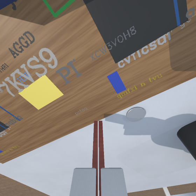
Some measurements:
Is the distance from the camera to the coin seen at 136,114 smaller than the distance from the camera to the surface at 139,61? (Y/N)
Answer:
N
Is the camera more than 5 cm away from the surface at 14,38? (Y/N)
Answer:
Y
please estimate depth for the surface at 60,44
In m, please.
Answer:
Around 0.076 m.
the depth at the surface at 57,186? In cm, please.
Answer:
Estimated at 23.5 cm.
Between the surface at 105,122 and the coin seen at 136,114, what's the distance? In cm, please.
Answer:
That's roughly 3.6 cm.
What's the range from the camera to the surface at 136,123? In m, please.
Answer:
That's 0.126 m.
